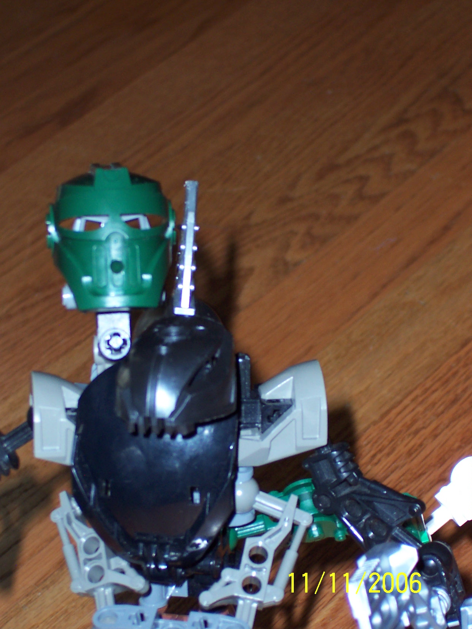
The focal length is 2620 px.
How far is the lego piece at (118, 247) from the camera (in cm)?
63.2
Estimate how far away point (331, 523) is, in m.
0.721
